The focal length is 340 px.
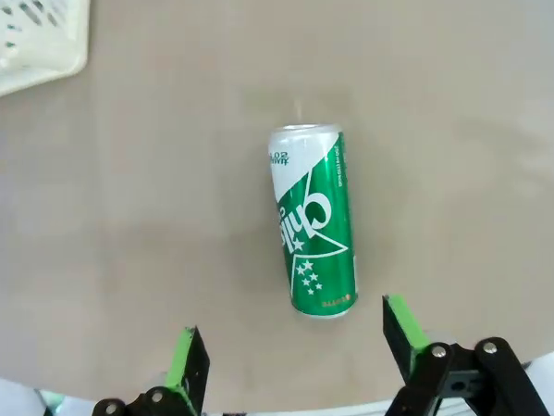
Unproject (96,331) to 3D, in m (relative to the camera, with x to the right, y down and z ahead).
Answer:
(-0.183, 0.125, 0.289)

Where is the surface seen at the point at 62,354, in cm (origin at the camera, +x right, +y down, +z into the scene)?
(-24.3, 16.5, 29.8)

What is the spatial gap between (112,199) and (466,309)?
13.84 inches

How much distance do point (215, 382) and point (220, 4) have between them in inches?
13.54

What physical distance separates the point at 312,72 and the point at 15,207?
0.992 feet

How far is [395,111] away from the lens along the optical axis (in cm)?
24.7

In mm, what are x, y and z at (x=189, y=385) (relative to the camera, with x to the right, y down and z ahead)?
(-31, 63, 104)

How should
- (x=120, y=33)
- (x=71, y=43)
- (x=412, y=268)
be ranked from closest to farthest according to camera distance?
(x=71, y=43) → (x=120, y=33) → (x=412, y=268)

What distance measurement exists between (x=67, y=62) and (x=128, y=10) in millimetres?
65

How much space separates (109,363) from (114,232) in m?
0.153

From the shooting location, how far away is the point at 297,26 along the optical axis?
0.230 meters

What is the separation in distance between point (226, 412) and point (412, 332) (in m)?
0.292

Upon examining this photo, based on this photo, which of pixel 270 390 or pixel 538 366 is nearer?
pixel 270 390

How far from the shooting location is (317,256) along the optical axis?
22.3 centimetres

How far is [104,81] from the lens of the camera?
0.236 metres

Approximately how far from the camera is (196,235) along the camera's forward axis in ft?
0.878

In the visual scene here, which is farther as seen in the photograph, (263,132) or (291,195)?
(263,132)

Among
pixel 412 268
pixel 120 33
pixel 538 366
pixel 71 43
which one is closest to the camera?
pixel 71 43

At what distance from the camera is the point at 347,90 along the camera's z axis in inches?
9.56

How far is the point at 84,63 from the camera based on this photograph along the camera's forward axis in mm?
228

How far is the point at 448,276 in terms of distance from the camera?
0.282 m

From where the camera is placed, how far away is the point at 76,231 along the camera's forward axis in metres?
0.265

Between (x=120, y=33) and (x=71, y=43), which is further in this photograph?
(x=120, y=33)
